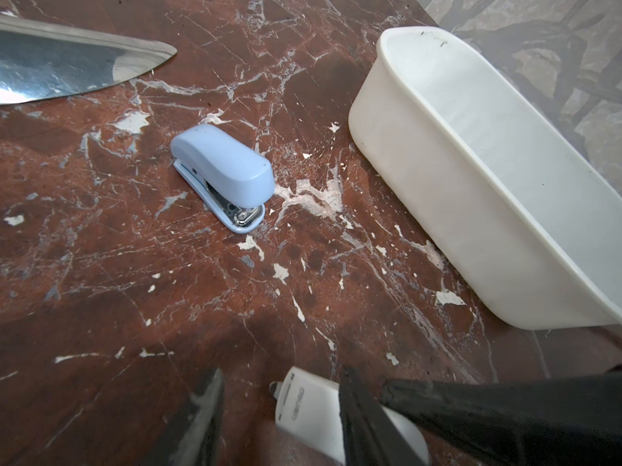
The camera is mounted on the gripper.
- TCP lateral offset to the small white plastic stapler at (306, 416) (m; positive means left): -0.011
